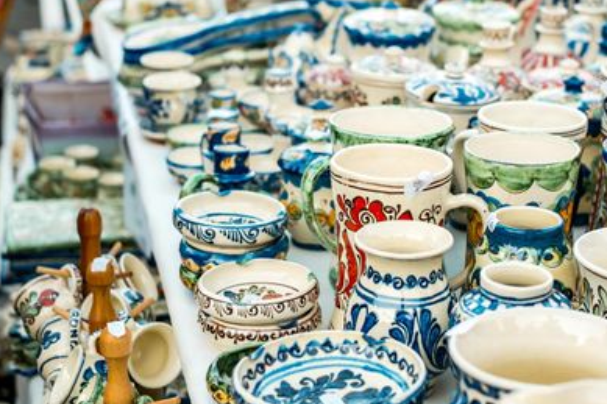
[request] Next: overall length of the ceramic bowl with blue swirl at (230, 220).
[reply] 0.09 metres.
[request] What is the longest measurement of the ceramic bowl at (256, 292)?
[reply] 0.09 metres.
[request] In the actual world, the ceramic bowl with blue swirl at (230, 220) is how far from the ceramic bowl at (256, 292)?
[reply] 0.11 metres.
